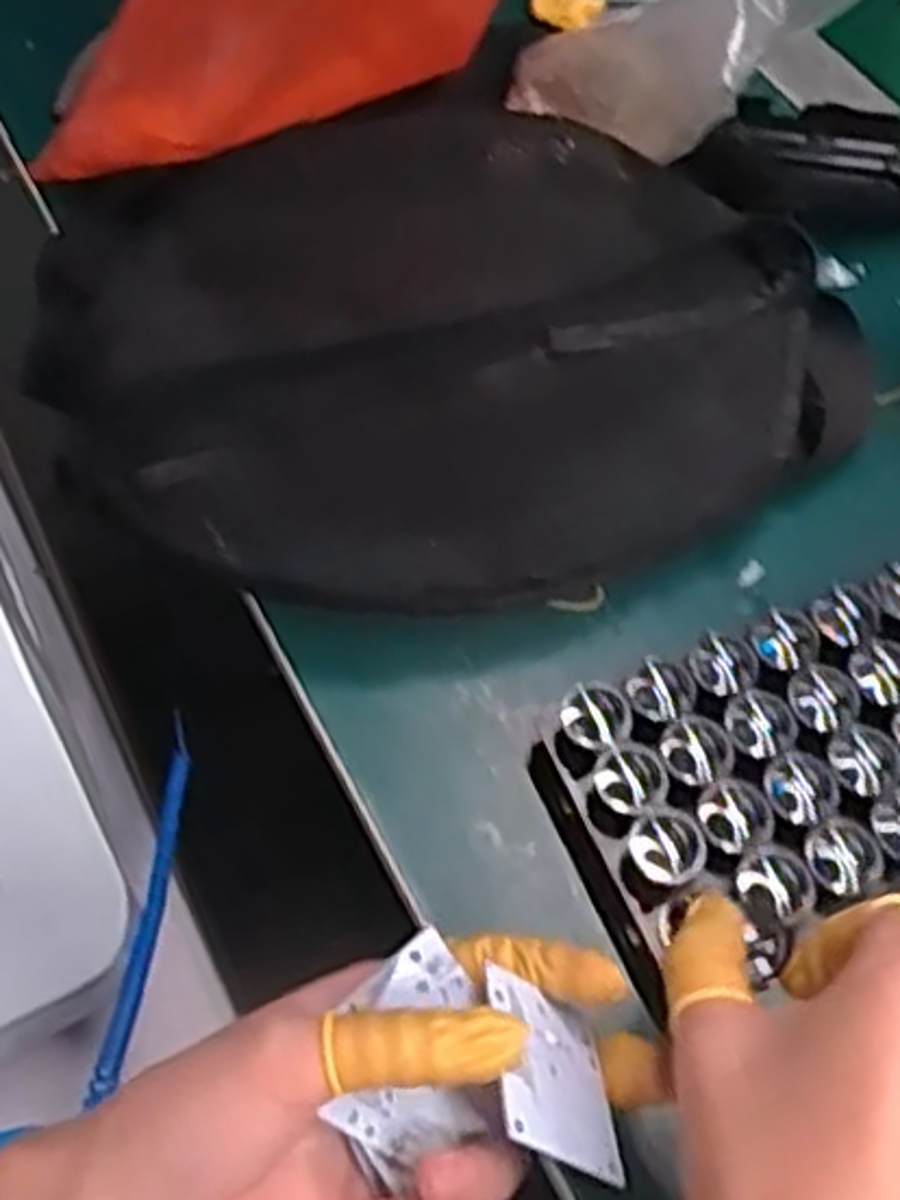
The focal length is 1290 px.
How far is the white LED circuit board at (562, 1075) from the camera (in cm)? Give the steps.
Edge pixels: (488, 963), (623, 1186)
Actual size: about 6.7 cm
Size in the image = sqrt((623 - 488)^2 + (1186 - 963)^2) = 261 px
Distance from the camera = focal length * actual size / size in the image = 1290 * 6.7 / 261 = 33.1 cm
